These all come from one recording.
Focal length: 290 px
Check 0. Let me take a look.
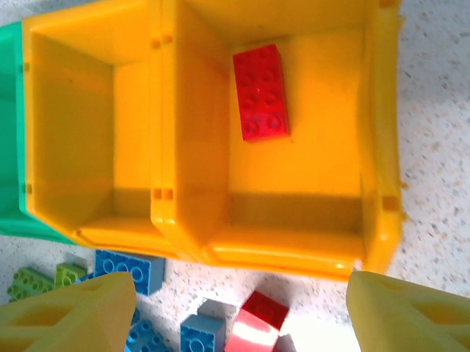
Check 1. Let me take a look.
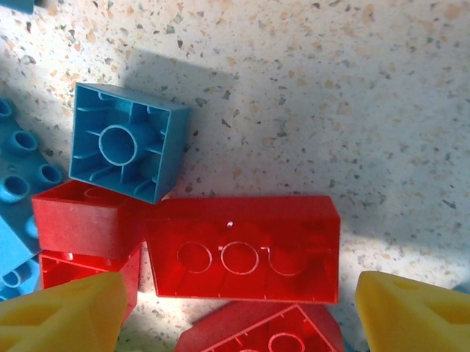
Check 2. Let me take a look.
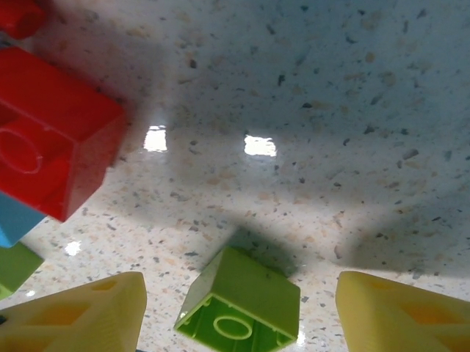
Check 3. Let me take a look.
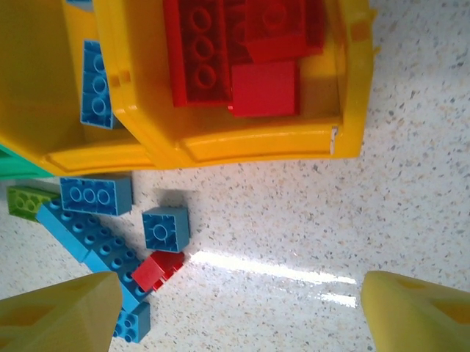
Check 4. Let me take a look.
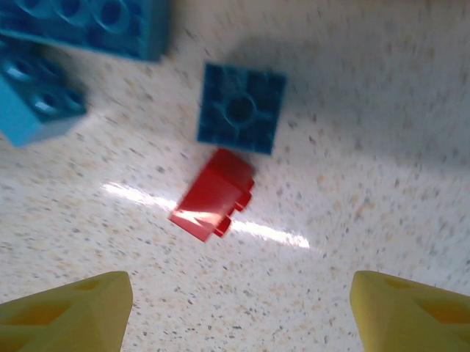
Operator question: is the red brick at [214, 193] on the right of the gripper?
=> no
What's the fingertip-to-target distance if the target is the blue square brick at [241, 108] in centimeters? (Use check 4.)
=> roughly 6.6 cm
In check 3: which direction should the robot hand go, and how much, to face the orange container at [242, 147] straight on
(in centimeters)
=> You'd go 0.2 cm to the right and 1.2 cm up.
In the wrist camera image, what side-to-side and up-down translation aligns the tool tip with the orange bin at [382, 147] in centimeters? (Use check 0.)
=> 6.3 cm to the right and 2.9 cm up, then it's aligned.
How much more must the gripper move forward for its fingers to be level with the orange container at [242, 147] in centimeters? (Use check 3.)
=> 9.9 cm along the approach axis.
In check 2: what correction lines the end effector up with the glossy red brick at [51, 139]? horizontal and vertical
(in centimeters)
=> Move 4.7 cm to the left and 5.0 cm up to align with the glossy red brick at [51, 139].
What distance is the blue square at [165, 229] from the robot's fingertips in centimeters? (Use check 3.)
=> 14.9 cm from the fingertips.
